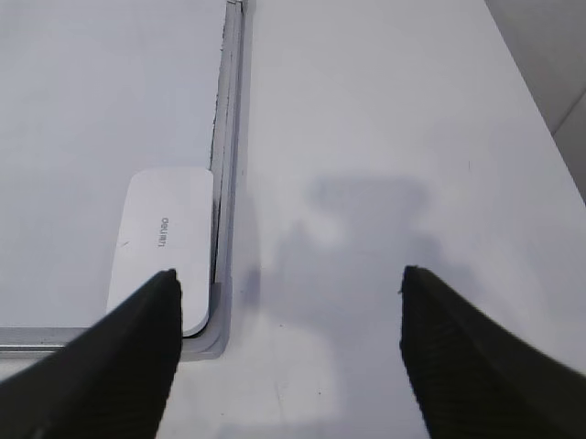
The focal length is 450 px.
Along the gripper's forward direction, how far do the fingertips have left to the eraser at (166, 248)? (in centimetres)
16.1 centimetres in the pointing direction.
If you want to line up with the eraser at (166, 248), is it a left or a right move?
left
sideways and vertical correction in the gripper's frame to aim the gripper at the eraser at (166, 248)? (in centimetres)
Move 8.0 centimetres to the left and 7.7 centimetres down.
